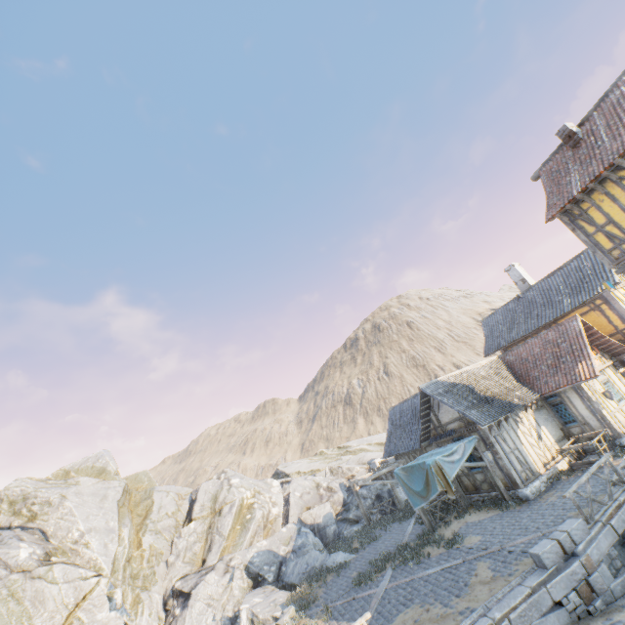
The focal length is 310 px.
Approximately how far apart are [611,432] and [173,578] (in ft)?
83.9

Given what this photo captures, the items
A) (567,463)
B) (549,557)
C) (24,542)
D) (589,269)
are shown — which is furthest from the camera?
(589,269)

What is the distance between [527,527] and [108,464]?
2787 cm

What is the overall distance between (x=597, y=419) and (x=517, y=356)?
17.3ft

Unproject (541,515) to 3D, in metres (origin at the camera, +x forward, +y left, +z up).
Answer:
(12.11, -8.87, -7.85)

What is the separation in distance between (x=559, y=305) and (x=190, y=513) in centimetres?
3038

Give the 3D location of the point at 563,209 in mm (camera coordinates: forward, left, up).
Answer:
(13148, -10580, 4335)

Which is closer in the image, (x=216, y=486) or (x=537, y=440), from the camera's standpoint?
(x=537, y=440)

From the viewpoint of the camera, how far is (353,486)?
71.9 ft

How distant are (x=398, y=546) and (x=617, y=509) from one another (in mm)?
8840

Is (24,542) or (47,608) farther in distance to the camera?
(24,542)

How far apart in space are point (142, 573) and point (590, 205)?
3010 centimetres

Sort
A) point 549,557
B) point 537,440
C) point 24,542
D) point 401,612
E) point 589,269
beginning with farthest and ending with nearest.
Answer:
1. point 589,269
2. point 24,542
3. point 537,440
4. point 401,612
5. point 549,557

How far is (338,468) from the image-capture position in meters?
29.8

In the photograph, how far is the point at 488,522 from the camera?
44.4ft

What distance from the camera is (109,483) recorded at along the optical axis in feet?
76.3

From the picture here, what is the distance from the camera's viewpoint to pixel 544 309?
22250 millimetres

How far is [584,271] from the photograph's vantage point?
66.9 feet

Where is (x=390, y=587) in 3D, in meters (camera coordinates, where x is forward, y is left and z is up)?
(11.91, -2.96, -10.48)

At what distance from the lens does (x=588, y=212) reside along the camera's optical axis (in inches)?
496

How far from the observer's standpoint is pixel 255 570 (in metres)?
18.1

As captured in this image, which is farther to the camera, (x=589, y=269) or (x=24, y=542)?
(x=589, y=269)

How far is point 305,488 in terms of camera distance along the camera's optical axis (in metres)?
26.4
